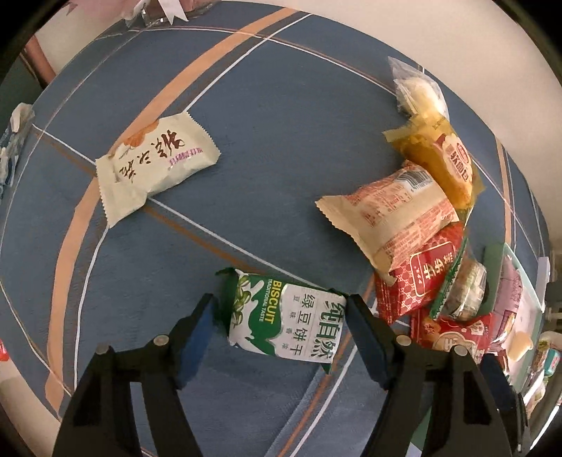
Identify whichever of the white packet at column 155, row 158 and the spot at column 169, row 339 lies farther from the camera.
Answer: The white packet at column 155, row 158
Judging from the image, how far is the white packet at column 155, row 158 from the green-and-white biscuit packet at column 285, row 323? No need to be exact.
Answer: About 13 centimeters
Is the green-and-white biscuit packet at column 285, row 323 farther from the camera than the spot at column 223, row 91?
Answer: No
is the spot at column 327, row 354 nearer to camera compared to the spot at column 326, row 289
Answer: Yes
Determine whether the spot at column 164, row 348 or the spot at column 235, row 203 is closer to the camera.
Answer: The spot at column 164, row 348
Tell me the distance from the viewpoint to the spot at column 314, row 410. No need to be exact.
Answer: About 12 centimeters
